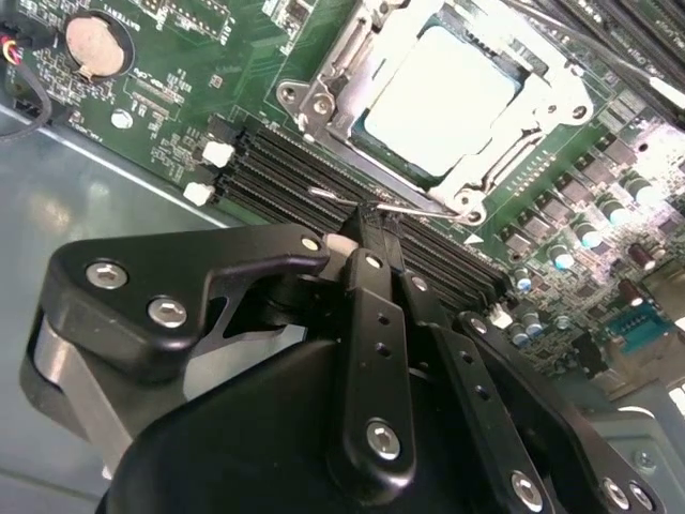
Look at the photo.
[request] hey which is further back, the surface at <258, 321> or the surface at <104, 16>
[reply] The surface at <104, 16>
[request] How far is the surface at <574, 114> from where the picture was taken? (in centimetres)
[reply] 16.0 centimetres
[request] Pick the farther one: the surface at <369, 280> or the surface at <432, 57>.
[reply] The surface at <432, 57>
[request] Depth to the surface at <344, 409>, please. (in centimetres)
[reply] 6.5 centimetres
